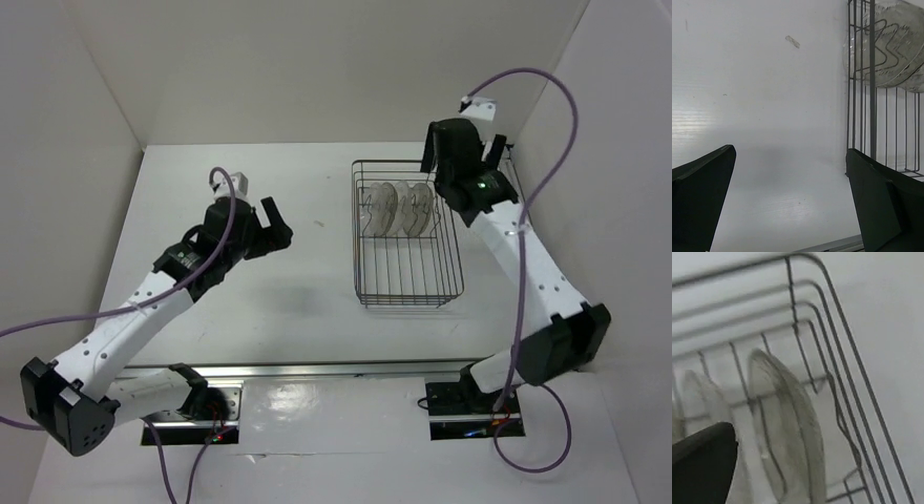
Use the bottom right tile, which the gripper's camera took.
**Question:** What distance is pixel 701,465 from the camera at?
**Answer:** Depth: 5.1 inches.

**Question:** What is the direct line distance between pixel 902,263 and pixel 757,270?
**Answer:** Around 6.1 inches.

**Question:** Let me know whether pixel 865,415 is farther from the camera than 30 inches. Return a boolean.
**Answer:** false

